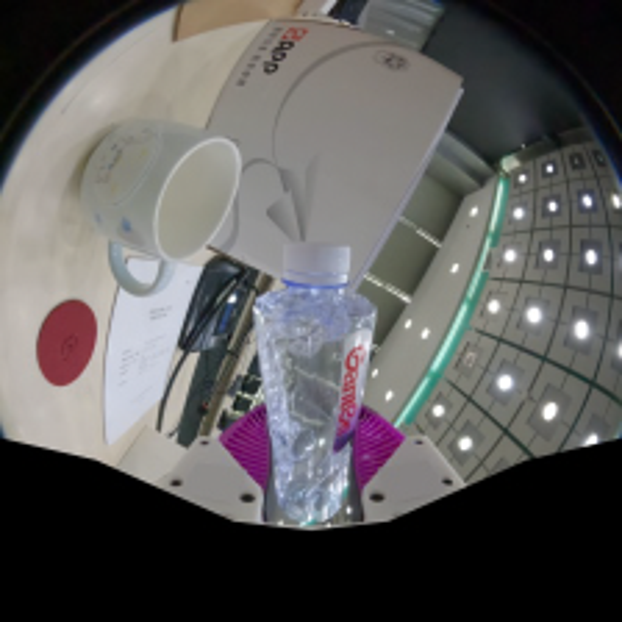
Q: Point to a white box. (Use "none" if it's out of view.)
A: (334,140)
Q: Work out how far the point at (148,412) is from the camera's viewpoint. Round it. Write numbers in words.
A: Thirty-seven centimetres.
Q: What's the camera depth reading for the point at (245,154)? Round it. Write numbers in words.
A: Nineteen centimetres.
